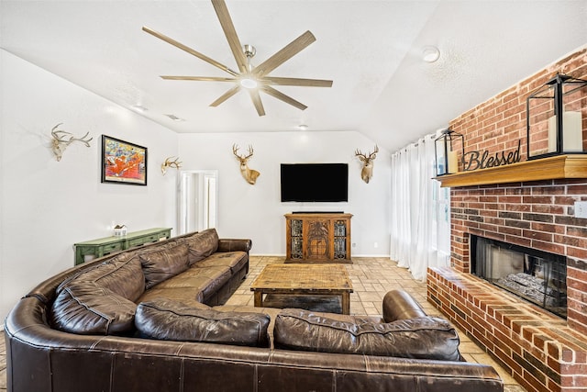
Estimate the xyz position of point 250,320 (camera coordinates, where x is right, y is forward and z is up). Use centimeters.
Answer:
(-19, 113, -57)

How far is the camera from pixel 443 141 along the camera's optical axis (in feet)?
9.46

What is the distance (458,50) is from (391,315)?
2.18 m

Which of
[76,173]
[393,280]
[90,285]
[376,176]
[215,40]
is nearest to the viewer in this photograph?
[90,285]

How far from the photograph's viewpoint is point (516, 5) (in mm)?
1581

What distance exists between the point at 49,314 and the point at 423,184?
4215mm

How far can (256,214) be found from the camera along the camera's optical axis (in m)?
5.42

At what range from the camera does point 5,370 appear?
1892mm

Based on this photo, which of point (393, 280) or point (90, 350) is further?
point (393, 280)

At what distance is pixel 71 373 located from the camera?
1.00 meters

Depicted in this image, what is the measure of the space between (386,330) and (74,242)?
3.77 meters

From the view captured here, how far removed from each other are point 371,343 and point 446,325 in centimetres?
34

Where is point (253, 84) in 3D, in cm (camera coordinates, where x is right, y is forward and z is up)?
(-37, 228, 103)

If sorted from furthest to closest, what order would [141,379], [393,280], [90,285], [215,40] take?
1. [393,280]
2. [215,40]
3. [90,285]
4. [141,379]

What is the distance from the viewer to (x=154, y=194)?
4699 millimetres

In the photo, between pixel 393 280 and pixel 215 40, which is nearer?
pixel 215 40

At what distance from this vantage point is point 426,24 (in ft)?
6.34

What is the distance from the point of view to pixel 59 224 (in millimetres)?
2947

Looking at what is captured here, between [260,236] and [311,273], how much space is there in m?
2.68

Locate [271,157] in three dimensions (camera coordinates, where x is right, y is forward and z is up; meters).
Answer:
(-0.49, 5.40, 0.84)

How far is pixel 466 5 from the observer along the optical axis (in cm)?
168

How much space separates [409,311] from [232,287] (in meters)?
2.35

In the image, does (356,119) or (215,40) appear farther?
(356,119)
